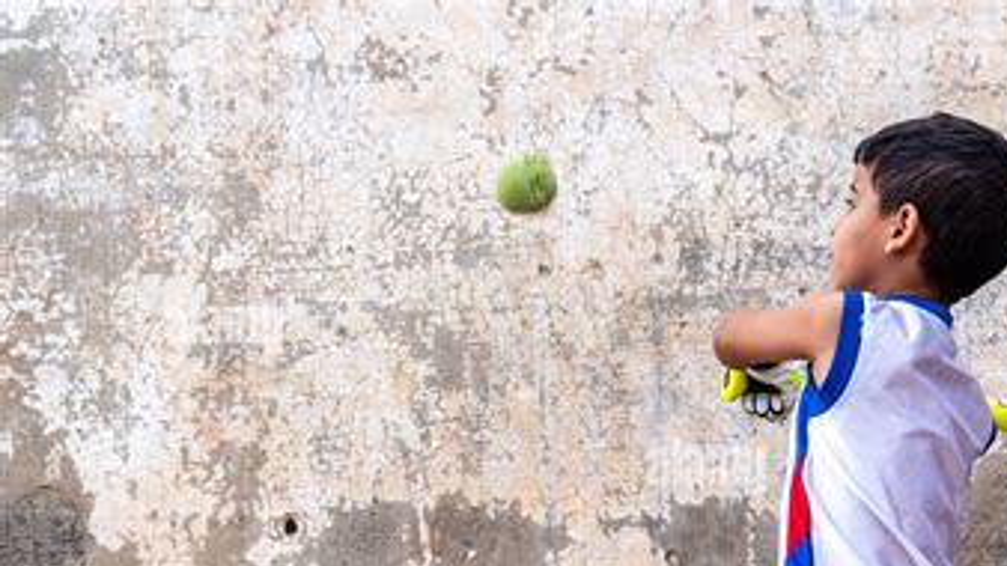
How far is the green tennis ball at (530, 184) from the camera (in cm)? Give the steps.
Endpoints: (495, 184), (558, 184)
Physical size ≈ 10.6 cm
Size in pixels = 558 - 495 = 63 px
Focal length ≈ 2570 px
Distance from the camera = focal length × physical size / size in pixels = 2570 × 10.6 / 63 = 432.4 cm
